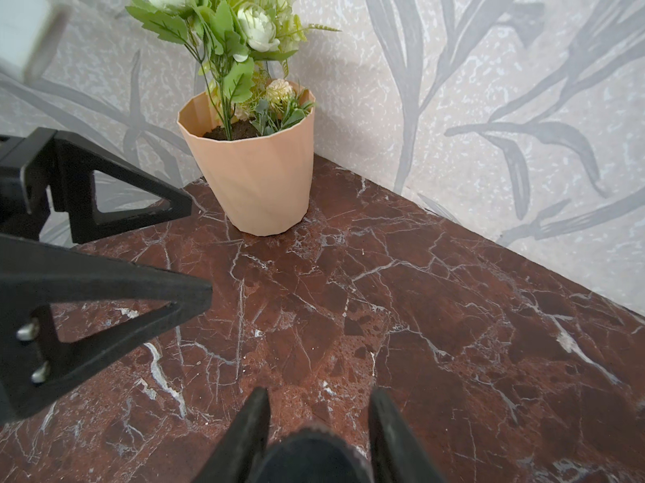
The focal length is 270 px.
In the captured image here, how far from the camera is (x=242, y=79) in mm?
363

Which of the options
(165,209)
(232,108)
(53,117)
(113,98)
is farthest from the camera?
(113,98)

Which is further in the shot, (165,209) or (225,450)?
(165,209)

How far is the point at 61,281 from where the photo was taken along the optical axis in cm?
8.9

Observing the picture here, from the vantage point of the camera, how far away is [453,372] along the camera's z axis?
0.328m

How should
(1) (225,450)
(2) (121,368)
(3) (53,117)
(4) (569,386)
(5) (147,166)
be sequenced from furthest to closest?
(5) (147,166) > (3) (53,117) > (2) (121,368) > (4) (569,386) > (1) (225,450)

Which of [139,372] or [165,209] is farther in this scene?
[139,372]

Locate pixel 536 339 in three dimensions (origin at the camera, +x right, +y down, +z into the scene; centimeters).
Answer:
(27.2, 11.6, 35.2)

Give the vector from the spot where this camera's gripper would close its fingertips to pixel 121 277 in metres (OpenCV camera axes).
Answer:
(-0.076, -0.038, 0.008)

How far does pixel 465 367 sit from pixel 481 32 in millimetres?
391

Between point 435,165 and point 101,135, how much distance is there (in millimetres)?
606

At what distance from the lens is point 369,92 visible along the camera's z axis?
0.496 metres

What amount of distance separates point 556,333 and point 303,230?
1.253 ft

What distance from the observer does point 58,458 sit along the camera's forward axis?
28.1 centimetres

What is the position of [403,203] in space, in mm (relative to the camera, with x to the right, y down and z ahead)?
(154, -69, 526)

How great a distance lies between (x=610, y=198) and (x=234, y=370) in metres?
0.511

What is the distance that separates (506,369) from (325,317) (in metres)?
0.225

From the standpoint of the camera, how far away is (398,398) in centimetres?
31.2

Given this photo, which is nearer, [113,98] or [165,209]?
[165,209]

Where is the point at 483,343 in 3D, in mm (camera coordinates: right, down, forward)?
(204, 122, 349)

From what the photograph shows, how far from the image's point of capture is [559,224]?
401 mm

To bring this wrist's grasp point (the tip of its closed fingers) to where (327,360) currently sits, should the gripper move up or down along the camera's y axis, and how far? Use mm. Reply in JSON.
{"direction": "down", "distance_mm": 88}

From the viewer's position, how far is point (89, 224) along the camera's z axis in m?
0.182

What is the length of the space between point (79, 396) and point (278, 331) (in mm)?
245

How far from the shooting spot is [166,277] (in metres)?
0.118

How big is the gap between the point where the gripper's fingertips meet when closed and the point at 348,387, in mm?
253

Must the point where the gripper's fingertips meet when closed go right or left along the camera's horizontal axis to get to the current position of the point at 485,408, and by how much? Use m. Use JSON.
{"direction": "right", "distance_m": 0.182}
